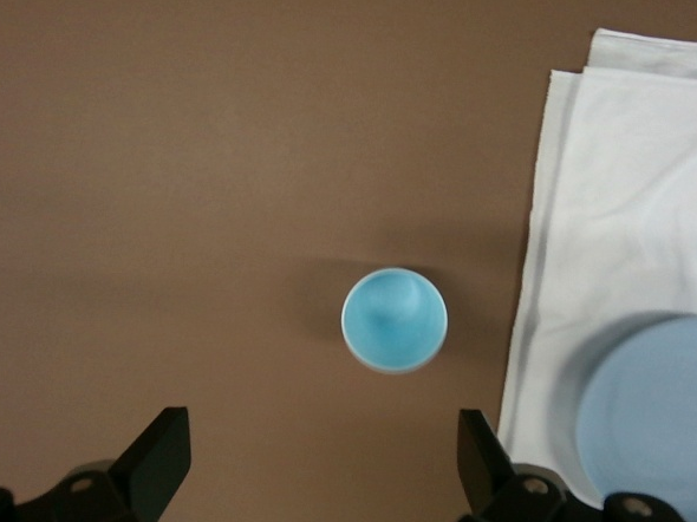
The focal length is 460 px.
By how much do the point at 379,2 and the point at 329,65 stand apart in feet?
0.219

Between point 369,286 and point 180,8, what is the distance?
11.40 inches

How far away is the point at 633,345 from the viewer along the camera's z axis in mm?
397

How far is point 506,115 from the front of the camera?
0.390 meters

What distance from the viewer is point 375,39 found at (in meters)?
0.389

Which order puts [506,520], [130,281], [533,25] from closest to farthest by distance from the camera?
[506,520]
[533,25]
[130,281]

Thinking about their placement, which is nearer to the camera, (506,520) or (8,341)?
(506,520)

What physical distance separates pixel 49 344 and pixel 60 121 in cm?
20.7

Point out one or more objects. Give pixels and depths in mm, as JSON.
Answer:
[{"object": "cup", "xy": [395, 320], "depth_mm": 400}]

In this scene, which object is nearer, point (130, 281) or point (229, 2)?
point (229, 2)

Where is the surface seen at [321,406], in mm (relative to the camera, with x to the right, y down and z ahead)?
(-25, 136, 424)

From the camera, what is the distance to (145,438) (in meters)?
0.127

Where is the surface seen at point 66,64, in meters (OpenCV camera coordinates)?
(-0.249, -0.174, 0.403)

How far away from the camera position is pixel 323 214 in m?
0.407

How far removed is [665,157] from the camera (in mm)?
385

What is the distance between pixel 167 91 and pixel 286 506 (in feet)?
1.305

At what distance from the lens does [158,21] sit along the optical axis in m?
0.396

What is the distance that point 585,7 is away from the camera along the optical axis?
0.378 meters
